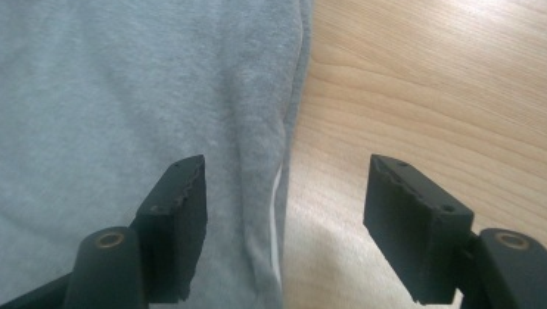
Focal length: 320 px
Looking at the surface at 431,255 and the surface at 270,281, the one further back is the surface at 270,281.
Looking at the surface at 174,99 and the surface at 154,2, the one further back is the surface at 154,2.
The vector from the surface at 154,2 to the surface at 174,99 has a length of 7 centimeters.
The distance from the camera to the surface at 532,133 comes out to 16 centimeters.
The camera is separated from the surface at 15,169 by 14 centimeters.
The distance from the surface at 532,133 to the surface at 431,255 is 14 centimeters.
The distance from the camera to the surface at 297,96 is 17 centimeters.
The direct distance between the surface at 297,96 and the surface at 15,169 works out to 14 centimeters.
